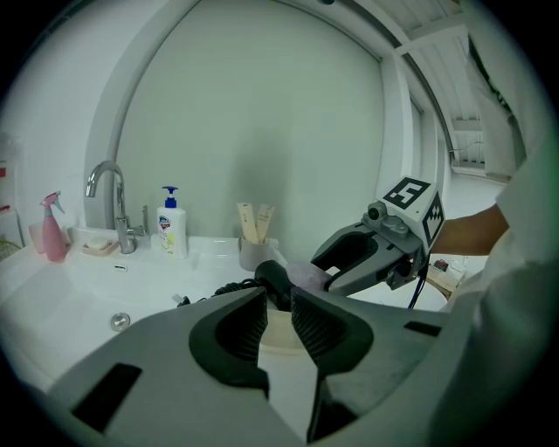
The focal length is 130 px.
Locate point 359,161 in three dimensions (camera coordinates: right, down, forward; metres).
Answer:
(0.523, -0.410, 0.739)

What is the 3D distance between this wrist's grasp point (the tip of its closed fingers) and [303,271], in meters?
0.050

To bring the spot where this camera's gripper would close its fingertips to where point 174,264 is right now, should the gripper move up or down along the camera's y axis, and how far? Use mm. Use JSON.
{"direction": "down", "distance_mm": 67}

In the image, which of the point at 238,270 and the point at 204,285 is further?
the point at 238,270

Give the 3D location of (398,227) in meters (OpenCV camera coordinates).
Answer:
(0.145, 0.004, 0.129)

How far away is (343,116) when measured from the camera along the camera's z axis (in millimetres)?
622

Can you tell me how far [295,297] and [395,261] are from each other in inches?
4.59

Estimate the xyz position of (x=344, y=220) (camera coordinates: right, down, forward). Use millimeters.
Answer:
(423, -22, 806)

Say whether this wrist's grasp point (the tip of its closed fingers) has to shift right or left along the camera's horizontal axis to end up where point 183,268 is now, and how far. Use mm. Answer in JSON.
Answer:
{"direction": "left", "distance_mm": 289}

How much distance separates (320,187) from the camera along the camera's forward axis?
685mm

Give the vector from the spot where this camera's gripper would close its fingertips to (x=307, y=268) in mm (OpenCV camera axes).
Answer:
(27, 3, 49)

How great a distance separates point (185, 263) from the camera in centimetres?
34.8

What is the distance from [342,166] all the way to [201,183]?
0.753m

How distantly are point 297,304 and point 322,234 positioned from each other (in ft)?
2.364

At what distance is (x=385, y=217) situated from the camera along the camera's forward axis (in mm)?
152

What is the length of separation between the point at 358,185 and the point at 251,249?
0.796m

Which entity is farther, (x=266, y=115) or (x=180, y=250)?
(x=266, y=115)

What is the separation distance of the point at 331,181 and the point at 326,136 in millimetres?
250

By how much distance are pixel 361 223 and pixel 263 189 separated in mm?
472

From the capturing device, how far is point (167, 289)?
26.5 cm

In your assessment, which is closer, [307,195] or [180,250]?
[180,250]

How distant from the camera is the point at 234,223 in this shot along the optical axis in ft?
1.913

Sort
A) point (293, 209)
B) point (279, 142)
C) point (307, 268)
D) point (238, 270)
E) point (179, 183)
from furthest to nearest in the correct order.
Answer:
point (293, 209) > point (279, 142) > point (179, 183) > point (238, 270) > point (307, 268)

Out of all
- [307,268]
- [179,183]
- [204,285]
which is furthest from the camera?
[179,183]

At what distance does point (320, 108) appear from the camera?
56.8cm

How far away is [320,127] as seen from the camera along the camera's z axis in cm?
59.9

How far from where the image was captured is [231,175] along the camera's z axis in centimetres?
52.8
